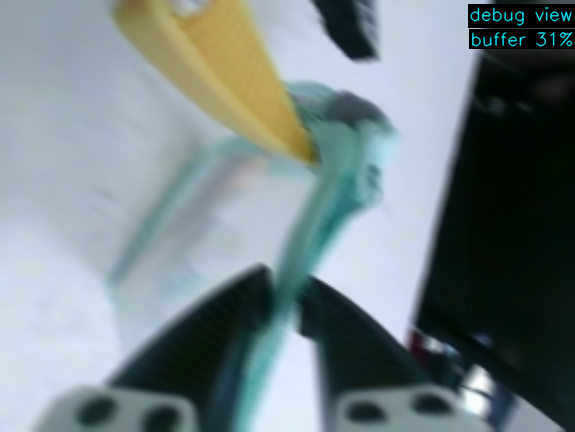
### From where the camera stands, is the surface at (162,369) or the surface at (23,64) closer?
The surface at (162,369)

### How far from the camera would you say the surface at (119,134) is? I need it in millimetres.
~257 millimetres

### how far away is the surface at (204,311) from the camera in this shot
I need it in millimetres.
~112 millimetres

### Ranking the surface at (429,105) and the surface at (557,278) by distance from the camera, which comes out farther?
The surface at (557,278)

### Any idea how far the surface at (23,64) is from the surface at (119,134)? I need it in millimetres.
~61 millimetres

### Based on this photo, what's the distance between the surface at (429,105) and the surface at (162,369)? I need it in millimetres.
~392 millimetres

